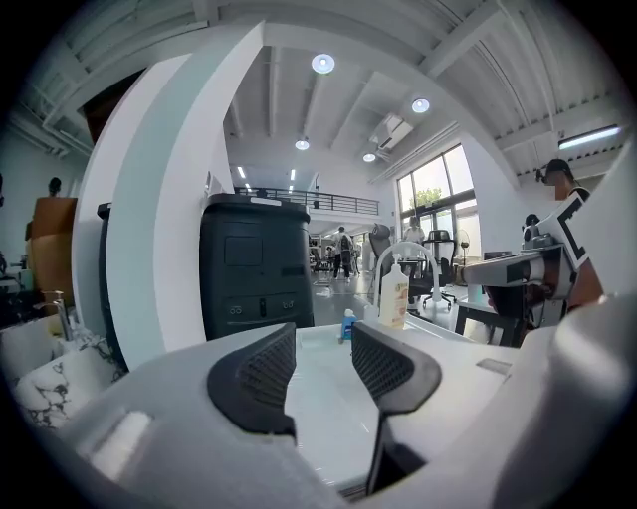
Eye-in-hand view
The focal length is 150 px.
Out of the soap bottle at <393, 295> and pixel <352, 173>, closest to the camera is the soap bottle at <393, 295>.
Taking depth into account, the blue bottle at <346, 325> and pixel <278, 281> are 0.35 m apart.
The camera sees the blue bottle at <346, 325> at a depth of 0.48 m.
The camera's distance to pixel <278, 281> is greater than its distance to pixel <218, 198> by 0.16 m.
In this image, the depth of pixel <378, 216> is roughly 6.46 m.
The distance separating the soap bottle at <393, 295> and pixel <362, 182> is roughly 6.83 m.
